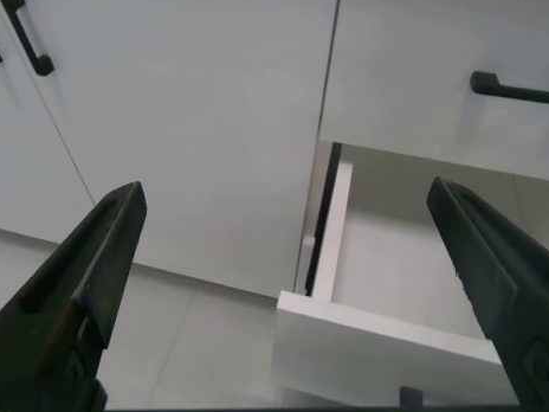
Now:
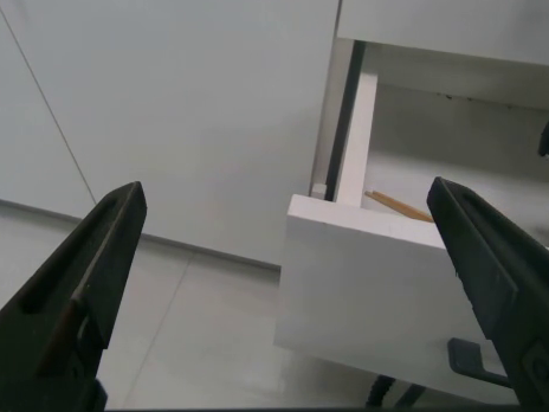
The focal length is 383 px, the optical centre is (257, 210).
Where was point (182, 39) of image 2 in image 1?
[195, 134]
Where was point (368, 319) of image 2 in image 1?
[342, 365]
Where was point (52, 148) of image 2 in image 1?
[79, 202]
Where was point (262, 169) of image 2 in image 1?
[260, 226]
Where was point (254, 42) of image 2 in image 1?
[254, 140]
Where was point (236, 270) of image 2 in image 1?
[237, 296]
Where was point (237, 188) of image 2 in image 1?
[239, 239]
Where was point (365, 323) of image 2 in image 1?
[340, 368]
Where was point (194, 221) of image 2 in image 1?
[201, 261]
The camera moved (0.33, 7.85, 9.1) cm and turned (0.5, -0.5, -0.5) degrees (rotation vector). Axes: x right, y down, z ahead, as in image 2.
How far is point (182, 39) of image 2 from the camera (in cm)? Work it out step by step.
Same point in image 1: (195, 134)
Lens distortion: small
With the camera's turn undone = (195, 134) rotated by (-0.5, 0.5, 0.5) degrees = (199, 137)
Parallax in y = 137 - 39 = 98 px
Pixels from centre = 137 - 210 = -73 px
Depth = (focal length * move down - pixels from centre * move ahead) / parallax = (383 * 7.85 - (-73) * 9.1) / 98 = (3006.55 - (-664.3)) / 98 = 3670.85 / 98 = 37.5 cm
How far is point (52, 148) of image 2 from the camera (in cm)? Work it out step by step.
Same point in image 1: (79, 202)
Lens distortion: small
With the camera's turn undone = (79, 202) rotated by (-0.5, 0.5, 0.5) degrees = (83, 204)
Parallax in y = 204 - 148 = 56 px
Pixels from centre = 204 - 210 = -6 px
Depth = (focal length * move down - pixels from centre * move ahead) / parallax = (383 * 7.85 - (-6) * 9.1) / 56 = (3006.55 - (-54.6)) / 56 = 3061.15 / 56 = 54.7 cm
